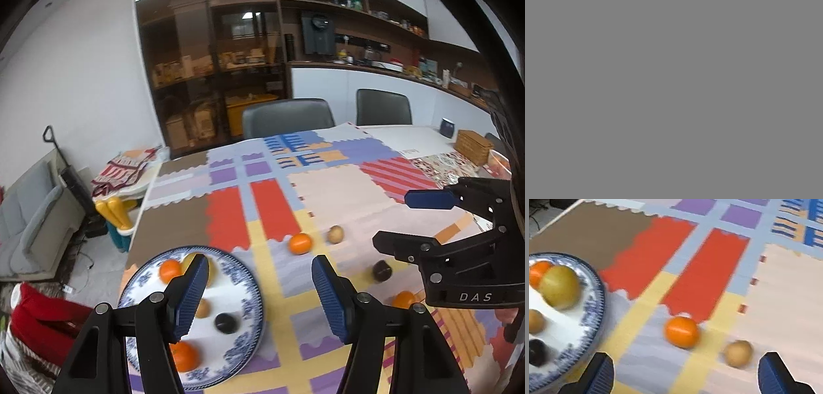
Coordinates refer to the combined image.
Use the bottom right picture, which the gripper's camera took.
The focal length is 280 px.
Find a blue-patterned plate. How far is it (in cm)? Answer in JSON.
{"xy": [590, 327], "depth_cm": 27.8}
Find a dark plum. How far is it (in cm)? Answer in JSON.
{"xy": [534, 352], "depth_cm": 24.1}
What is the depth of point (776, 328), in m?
0.29
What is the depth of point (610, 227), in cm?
43.1
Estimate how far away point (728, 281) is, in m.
0.34
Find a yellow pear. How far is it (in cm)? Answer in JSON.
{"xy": [558, 286], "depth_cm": 28.0}
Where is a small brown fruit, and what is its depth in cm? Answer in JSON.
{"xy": [737, 354], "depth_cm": 24.8}
